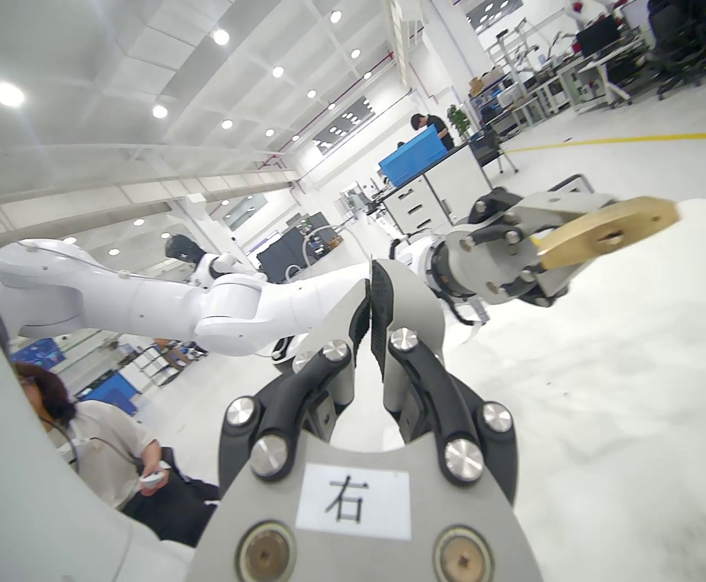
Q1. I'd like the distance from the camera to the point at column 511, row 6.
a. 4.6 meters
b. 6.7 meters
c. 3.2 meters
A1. a. 4.6 meters

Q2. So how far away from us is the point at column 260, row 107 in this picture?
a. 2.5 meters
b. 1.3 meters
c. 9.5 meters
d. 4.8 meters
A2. d. 4.8 meters

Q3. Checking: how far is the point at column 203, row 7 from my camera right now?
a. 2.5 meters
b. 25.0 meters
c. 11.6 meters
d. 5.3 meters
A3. a. 2.5 meters

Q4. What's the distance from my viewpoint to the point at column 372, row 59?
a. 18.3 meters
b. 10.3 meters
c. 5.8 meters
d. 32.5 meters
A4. c. 5.8 meters

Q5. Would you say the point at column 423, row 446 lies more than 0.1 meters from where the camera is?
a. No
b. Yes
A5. a. No

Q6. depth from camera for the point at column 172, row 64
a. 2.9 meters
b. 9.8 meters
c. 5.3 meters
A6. a. 2.9 meters

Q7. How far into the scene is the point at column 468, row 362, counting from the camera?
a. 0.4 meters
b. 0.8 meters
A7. a. 0.4 meters

